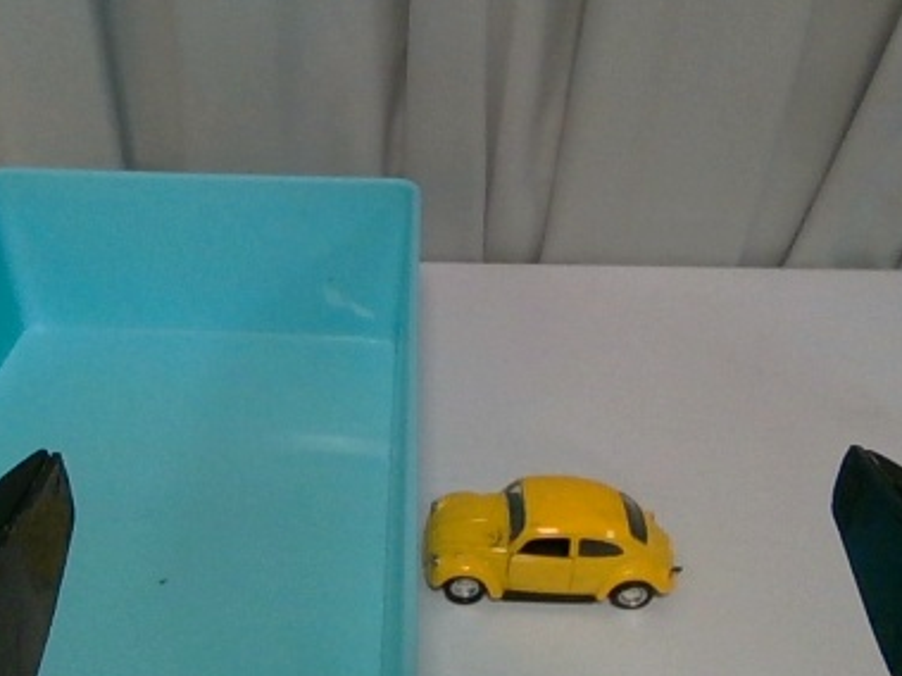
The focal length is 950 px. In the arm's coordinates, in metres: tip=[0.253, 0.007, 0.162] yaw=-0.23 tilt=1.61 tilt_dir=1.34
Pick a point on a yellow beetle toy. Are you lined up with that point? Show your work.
Yellow beetle toy: at (550, 543)
Spot straight below the gripper: below the image
Offset right in the image ≈ 0.076 m
Offset up in the image ≈ 0.204 m
Image right, in the arm's axes = (cos(yaw), sin(yaw)) = (cos(-0.23), sin(-0.23)) = (0.974, -0.228)
Image up, in the arm's axes = (-sin(yaw), cos(yaw)) = (0.228, 0.974)
Move = offset right × image right + offset up × image up = 0.076 × (0.974, -0.228) + 0.204 × (0.228, 0.974) = (0.121, 0.181) m
Goal = tip + move = (0.253, 0.007) + (0.121, 0.181) = (0.374, 0.188) m
Length of the move = √(0.121² + 0.181²) = 0.218 m
Lined up (within 0.02 m)? 0.218 ≥ 0.02, so no
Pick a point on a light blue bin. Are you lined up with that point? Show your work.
Light blue bin: at (408, 462)
Spot straight below the gripper: below the image
Offset right in the image ≈ 0.014 m
Offset up in the image ≈ 0.181 m
Image right, in the arm's axes = (cos(yaw), sin(yaw)) = (cos(-0.23), sin(-0.23)) = (0.974, -0.228)
Image up, in the arm's axes = (-sin(yaw), cos(yaw)) = (0.228, 0.974)
Move = offset right × image right + offset up × image up = 0.014 × (0.974, -0.228) + 0.181 × (0.228, 0.974) = (0.055, 0.173) m
Goal = tip + move = (0.253, 0.007) + (0.055, 0.173) = (0.308, 0.180) m
Length of the move = √(0.055² + 0.173²) = 0.182 m
Lined up (within 0.02 m)? 0.182 ≥ 0.02, so no
